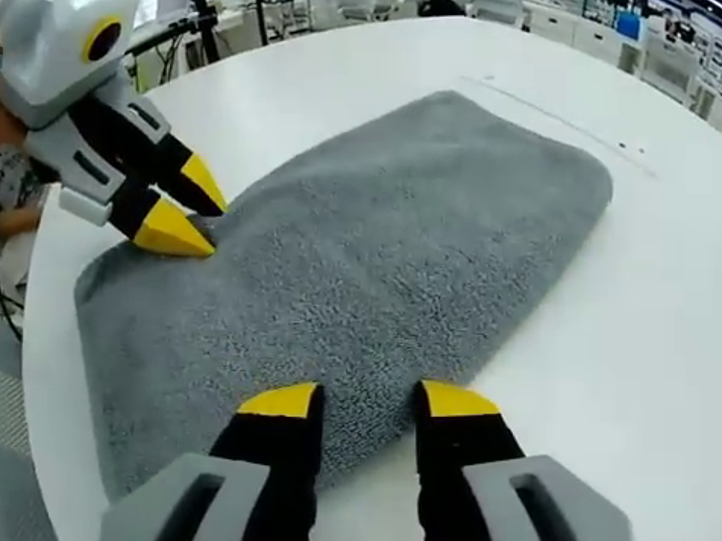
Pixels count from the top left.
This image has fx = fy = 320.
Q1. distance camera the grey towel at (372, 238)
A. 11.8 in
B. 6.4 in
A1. B

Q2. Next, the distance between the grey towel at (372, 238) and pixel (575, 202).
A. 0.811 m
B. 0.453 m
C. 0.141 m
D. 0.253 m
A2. C

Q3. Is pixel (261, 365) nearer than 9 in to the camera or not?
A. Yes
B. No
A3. A

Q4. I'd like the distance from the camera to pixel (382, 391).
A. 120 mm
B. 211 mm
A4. A

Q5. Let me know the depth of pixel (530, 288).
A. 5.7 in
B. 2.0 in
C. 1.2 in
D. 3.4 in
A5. A

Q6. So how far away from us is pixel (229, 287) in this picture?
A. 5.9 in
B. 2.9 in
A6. A

